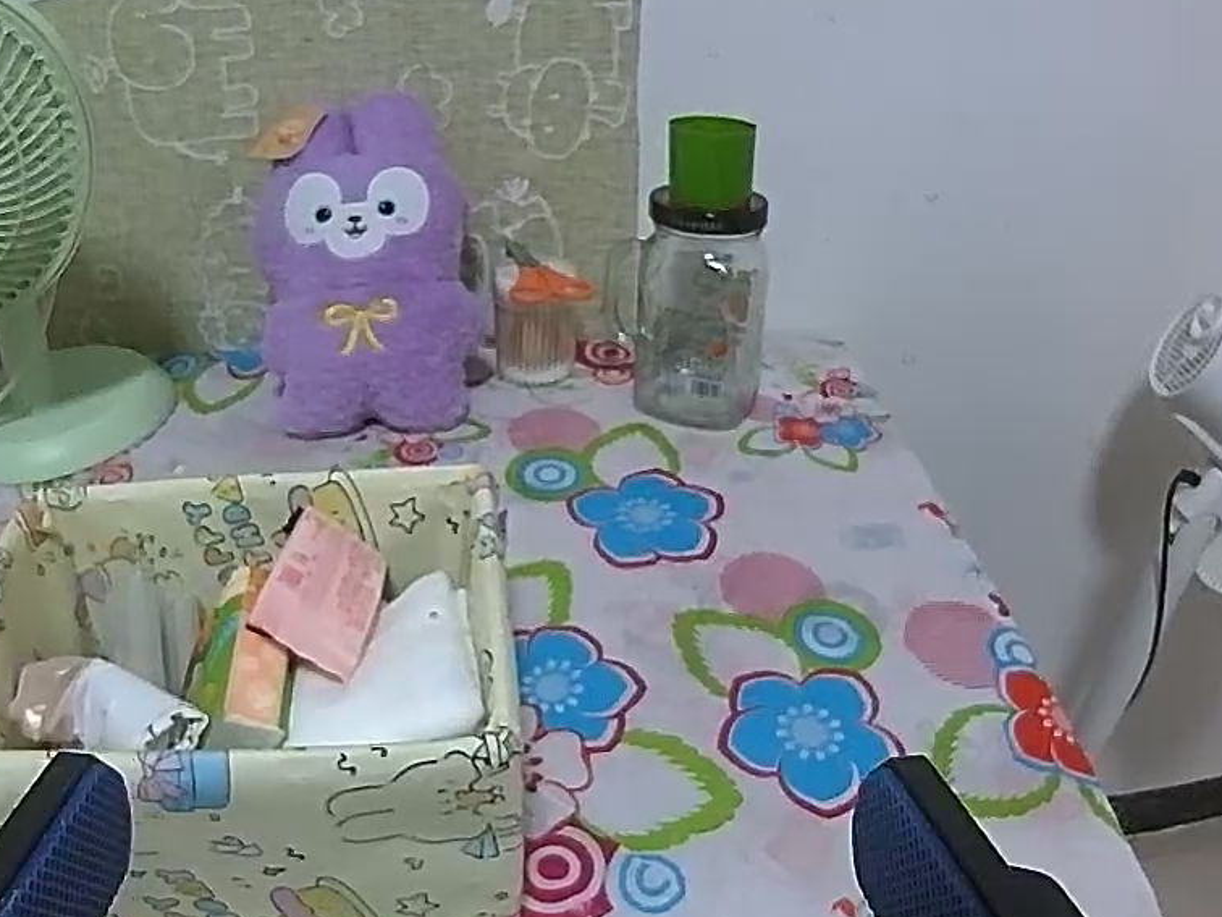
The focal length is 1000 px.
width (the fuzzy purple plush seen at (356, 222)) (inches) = 4.9
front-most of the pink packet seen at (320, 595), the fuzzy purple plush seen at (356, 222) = pink packet
